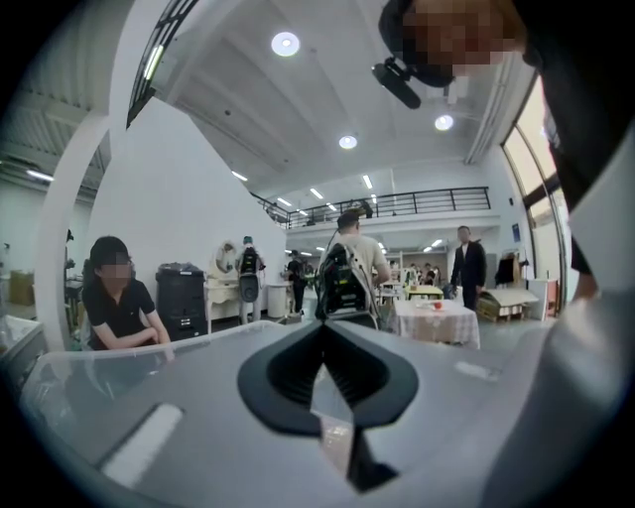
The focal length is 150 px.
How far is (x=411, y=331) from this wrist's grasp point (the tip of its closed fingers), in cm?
141.5

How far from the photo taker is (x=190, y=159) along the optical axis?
1890mm

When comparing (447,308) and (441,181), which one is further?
(441,181)

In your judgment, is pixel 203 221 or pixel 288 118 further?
pixel 288 118

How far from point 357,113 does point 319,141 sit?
181.3 cm

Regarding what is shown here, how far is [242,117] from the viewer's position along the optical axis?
3.964 meters

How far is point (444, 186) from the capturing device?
4762 mm

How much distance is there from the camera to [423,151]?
4637 millimetres

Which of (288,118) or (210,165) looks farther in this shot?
(288,118)

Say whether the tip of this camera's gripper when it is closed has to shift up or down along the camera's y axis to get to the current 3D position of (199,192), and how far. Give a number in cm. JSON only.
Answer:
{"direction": "up", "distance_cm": 102.5}

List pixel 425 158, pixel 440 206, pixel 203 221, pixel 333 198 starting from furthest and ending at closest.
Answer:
1. pixel 333 198
2. pixel 425 158
3. pixel 440 206
4. pixel 203 221

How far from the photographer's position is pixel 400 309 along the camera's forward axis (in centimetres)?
133.3

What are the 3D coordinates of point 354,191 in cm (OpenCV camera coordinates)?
(205.2, -324.9, 813.4)

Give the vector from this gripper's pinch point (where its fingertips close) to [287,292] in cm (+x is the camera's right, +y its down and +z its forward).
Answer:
(-80.6, 105.1, 353.7)

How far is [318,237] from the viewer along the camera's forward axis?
590.2 centimetres

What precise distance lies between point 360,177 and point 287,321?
708.2cm

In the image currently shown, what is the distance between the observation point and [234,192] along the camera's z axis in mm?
2795

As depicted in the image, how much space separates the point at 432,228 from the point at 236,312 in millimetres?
5485

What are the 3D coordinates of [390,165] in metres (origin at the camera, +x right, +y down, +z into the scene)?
(2.962, -3.460, 5.381)

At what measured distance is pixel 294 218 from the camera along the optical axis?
22.861ft

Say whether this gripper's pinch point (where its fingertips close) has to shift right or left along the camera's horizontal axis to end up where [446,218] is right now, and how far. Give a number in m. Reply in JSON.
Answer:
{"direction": "right", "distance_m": 3.808}

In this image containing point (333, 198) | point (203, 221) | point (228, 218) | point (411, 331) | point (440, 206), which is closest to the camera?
point (411, 331)

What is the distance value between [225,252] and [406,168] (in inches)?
285.14

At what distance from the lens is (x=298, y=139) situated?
5137 millimetres

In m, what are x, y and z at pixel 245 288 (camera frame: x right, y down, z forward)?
(-1.217, 0.660, 2.295)

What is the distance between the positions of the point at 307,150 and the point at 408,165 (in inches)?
174.62

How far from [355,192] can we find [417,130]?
4.552 m
